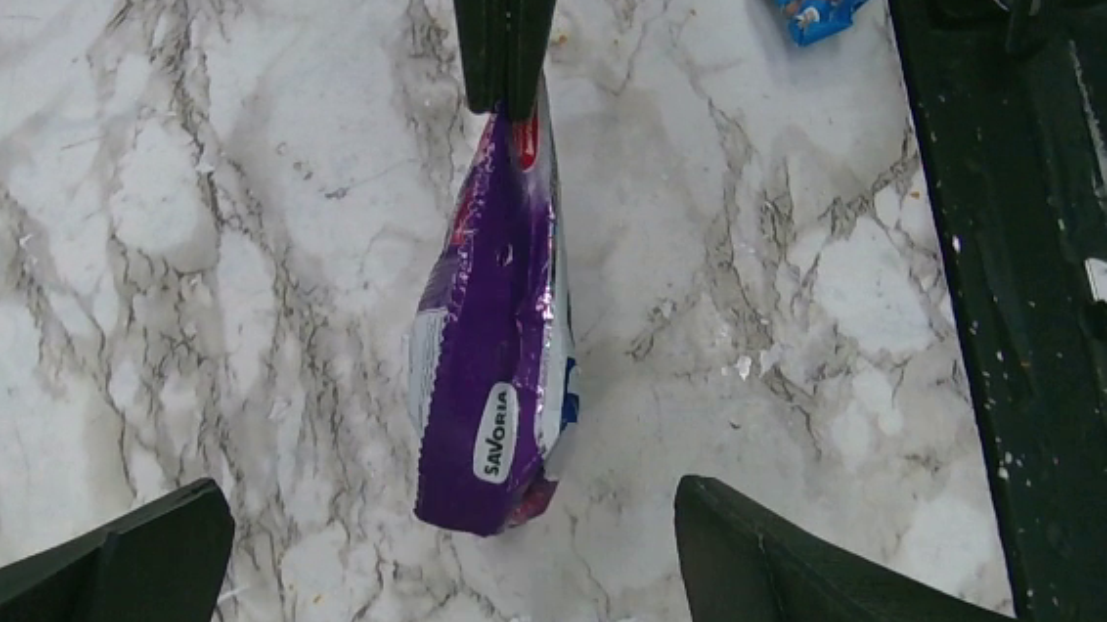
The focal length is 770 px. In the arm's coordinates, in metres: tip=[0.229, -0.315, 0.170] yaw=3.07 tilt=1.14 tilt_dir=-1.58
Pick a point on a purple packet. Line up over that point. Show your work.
Purple packet: at (491, 362)
Where the gripper would land: (478, 518)
Error right in the picture ≈ 0.006 m
Error up in the picture ≈ 0.032 m
Picture right, in the arm's axes = (cos(yaw), sin(yaw)) = (cos(3.07), sin(3.07)) = (-0.997, 0.072)
Picture up, in the arm's axes = (-sin(yaw), cos(yaw)) = (-0.072, -0.997)
Move = error right × picture right + error up × picture up = 0.006 × (-0.997, 0.072) + 0.032 × (-0.072, -0.997) = (-0.008, -0.031) m
Target = tip + move = (0.229, -0.315) + (-0.008, -0.031) = (0.221, -0.346) m
Distance to move = √((-0.008)² + (-0.031)²) = 0.032 m
Lined up already (within 0.02 m)? 0.032 ≥ 0.02, so no
